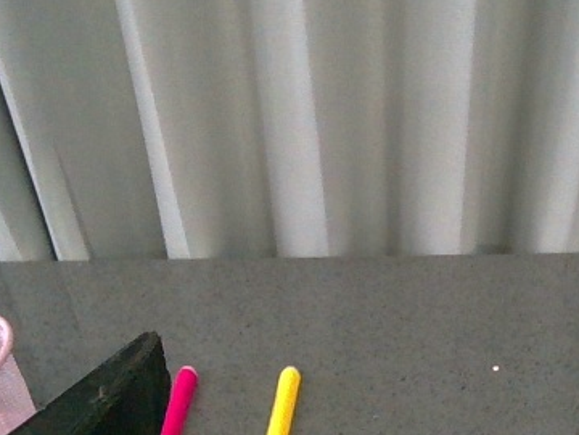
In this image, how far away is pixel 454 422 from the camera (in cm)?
45.3

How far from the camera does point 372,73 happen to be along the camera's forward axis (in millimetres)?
615

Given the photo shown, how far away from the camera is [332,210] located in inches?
25.60

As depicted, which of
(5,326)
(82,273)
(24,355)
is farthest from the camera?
(82,273)

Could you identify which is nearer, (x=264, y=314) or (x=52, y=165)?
(x=264, y=314)

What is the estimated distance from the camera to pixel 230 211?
708 mm

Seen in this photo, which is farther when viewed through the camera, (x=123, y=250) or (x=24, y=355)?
(x=123, y=250)

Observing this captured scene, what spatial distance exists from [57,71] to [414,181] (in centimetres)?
35.4

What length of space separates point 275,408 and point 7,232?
0.372 metres

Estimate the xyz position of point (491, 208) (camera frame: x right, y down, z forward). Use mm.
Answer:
(213, -9, 657)

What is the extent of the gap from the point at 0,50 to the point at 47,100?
0.062 meters

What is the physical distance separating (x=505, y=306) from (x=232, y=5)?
14.79 inches

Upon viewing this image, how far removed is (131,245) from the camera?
74.6cm

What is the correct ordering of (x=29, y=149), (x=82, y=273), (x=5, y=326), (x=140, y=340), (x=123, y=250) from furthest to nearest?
(x=123, y=250)
(x=82, y=273)
(x=29, y=149)
(x=5, y=326)
(x=140, y=340)

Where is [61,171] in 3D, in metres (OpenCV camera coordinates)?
(-0.221, -0.045, 0.657)

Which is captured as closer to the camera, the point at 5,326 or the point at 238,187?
the point at 5,326

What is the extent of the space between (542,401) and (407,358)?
4.37 inches

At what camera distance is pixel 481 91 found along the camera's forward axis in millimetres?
557

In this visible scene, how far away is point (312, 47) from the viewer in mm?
555

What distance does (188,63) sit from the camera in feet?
1.968

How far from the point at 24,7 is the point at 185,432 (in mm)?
378

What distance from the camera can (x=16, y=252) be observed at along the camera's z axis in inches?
27.86

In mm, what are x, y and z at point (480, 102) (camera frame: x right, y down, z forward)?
(172, -104, 563)
